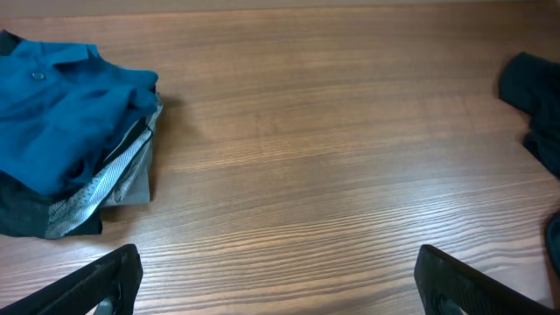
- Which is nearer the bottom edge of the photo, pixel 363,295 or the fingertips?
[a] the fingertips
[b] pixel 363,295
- b
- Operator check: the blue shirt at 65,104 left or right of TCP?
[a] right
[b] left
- b
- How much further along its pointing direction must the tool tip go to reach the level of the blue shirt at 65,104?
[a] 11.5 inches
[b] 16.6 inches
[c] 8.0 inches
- a
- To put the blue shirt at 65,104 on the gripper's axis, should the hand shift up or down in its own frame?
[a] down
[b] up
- a
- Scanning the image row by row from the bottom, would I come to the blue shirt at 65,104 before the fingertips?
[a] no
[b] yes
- a
